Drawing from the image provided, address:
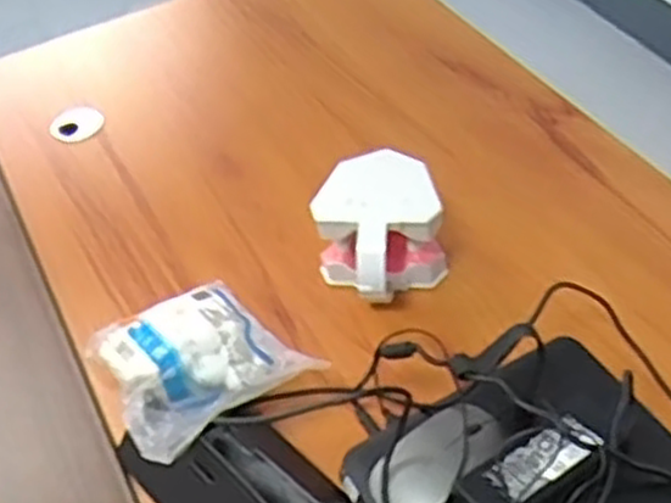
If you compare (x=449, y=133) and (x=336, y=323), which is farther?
(x=449, y=133)

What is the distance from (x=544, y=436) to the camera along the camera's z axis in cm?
63.5

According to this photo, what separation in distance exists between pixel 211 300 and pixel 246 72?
0.429m

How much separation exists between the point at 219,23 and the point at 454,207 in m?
0.494

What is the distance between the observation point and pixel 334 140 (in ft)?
3.291

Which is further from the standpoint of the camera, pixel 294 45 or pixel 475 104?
pixel 294 45

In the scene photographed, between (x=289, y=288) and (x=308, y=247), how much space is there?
0.049 metres

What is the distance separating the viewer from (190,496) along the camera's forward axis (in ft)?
2.289

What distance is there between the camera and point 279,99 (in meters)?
1.084

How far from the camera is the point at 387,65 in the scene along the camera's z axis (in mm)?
1101

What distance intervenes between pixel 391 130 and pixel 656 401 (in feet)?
1.447

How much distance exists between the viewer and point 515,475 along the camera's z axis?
0.617 m

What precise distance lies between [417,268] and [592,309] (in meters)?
0.161

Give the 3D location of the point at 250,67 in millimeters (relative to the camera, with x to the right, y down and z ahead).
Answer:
(-108, -233, 1140)

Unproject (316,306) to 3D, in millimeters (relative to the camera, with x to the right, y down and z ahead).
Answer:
(-18, 51, 839)

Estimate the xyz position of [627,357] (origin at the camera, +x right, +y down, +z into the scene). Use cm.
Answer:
(24.9, 9.0, 75.9)

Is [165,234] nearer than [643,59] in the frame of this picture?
Yes

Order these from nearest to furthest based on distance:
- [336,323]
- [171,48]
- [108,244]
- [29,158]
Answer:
[336,323], [108,244], [29,158], [171,48]

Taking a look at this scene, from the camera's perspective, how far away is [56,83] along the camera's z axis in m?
1.129

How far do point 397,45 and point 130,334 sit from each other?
55.0 cm

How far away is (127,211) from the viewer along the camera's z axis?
0.964 metres

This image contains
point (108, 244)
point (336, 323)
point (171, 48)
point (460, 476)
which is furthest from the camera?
point (171, 48)

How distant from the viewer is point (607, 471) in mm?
572
